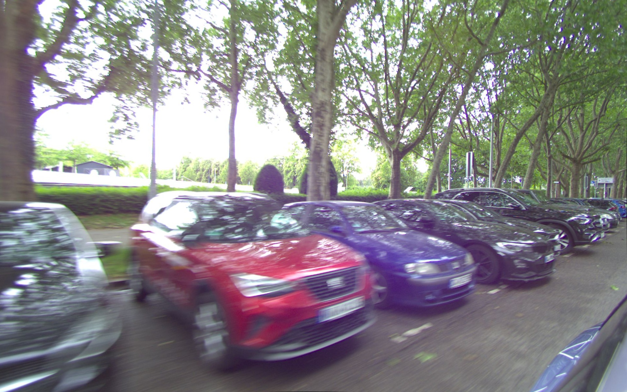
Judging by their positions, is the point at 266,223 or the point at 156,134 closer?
the point at 266,223

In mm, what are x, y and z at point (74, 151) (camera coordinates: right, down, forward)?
(-41447, -6871, 57279)

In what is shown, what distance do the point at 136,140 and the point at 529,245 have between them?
18.1 meters

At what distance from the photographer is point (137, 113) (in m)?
17.4

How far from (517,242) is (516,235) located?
15 cm

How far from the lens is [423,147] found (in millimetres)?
40106

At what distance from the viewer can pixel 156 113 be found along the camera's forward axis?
13.3 m

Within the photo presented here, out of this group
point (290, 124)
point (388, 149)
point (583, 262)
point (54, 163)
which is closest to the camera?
point (583, 262)

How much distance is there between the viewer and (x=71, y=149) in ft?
196

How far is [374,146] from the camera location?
32195 mm

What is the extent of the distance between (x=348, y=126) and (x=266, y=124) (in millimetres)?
9506

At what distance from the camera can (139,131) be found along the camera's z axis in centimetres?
1749

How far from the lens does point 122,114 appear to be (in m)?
16.5

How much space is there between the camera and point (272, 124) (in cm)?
2549

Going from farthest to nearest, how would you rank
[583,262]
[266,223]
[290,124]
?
[290,124] > [583,262] > [266,223]

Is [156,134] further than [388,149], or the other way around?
[388,149]

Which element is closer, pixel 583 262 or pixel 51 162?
pixel 583 262

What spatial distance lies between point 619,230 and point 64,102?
75.1 feet

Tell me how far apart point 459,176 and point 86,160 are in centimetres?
6923

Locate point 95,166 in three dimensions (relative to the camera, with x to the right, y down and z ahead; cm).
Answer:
(-3804, -439, 5761)

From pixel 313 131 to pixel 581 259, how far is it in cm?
735

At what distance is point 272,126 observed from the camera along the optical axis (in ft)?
83.8

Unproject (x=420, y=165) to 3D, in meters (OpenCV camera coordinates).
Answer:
(24.80, -5.77, 72.37)
